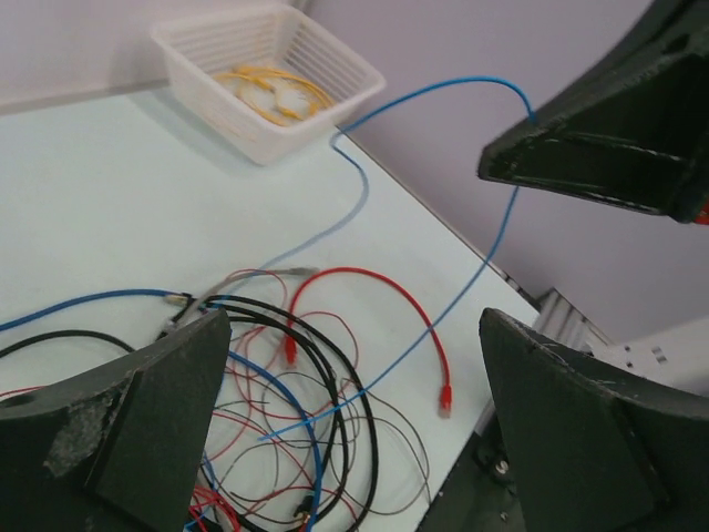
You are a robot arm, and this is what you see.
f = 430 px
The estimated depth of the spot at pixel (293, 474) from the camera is 0.435 meters.
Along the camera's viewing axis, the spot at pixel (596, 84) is 0.177 meters out.
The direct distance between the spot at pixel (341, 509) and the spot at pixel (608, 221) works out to 0.602 meters.
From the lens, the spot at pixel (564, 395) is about 0.089 meters away.
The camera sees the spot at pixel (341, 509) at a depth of 0.436 meters.
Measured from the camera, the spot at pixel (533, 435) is 0.105 meters away.
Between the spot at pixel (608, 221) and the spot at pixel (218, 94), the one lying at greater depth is the spot at pixel (608, 221).
